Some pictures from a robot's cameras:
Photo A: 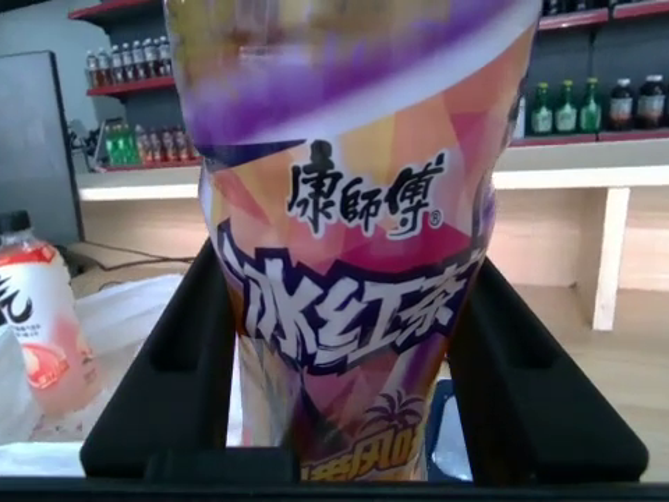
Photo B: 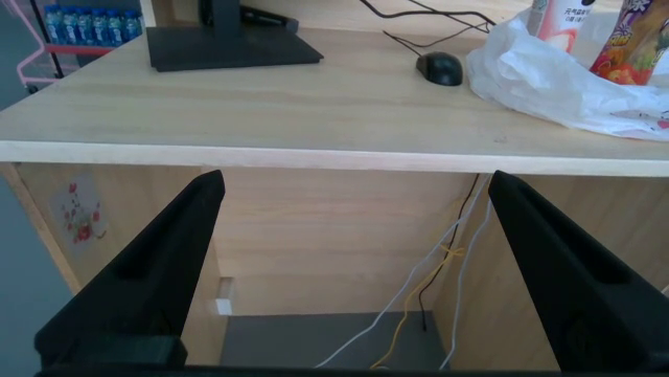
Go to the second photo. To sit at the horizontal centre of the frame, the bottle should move left.
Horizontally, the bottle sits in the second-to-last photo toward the left.
